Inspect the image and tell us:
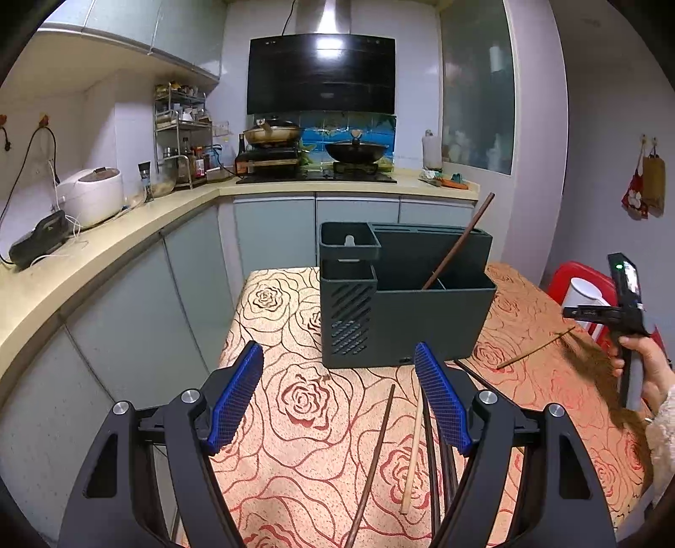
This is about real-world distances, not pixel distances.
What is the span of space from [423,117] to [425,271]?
1.54 metres

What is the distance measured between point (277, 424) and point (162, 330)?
61.1 centimetres

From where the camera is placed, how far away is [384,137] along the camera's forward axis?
1431 mm

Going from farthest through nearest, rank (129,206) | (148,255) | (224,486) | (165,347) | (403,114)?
(403,114) > (129,206) > (165,347) > (148,255) > (224,486)

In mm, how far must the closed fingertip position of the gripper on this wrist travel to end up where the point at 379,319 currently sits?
154

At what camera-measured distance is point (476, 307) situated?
0.28m

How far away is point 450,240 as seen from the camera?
0.28m

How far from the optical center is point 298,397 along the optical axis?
0.894 ft

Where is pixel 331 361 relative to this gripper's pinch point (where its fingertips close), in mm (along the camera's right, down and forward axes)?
(-7, 66, 178)

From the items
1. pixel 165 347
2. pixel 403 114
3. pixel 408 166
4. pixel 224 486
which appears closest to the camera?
pixel 224 486

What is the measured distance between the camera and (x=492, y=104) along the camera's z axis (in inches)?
31.74

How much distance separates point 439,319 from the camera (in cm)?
28.2

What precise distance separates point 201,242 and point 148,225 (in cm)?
37.7

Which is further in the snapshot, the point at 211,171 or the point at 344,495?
the point at 211,171

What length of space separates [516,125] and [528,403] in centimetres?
97.7

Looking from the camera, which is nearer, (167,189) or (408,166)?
(167,189)

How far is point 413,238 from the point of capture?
0.914 ft

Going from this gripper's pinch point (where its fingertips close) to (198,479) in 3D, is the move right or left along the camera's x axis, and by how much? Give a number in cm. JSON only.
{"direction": "left", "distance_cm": 3.3}

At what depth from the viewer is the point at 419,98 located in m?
1.29

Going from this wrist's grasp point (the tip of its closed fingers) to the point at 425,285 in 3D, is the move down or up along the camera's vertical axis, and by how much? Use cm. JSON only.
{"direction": "up", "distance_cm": 2.8}

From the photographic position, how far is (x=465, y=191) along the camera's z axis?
42.36 inches

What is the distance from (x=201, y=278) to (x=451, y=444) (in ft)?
3.41

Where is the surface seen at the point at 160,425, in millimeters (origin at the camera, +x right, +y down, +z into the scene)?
(-58, 48, 61)

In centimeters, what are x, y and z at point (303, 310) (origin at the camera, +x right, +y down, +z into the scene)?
(-5.6, 5.1, 42.4)

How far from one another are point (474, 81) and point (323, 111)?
89.8 centimetres

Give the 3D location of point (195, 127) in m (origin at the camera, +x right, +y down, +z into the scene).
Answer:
(-0.792, -0.858, 1.118)

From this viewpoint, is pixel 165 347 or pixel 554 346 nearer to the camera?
pixel 554 346
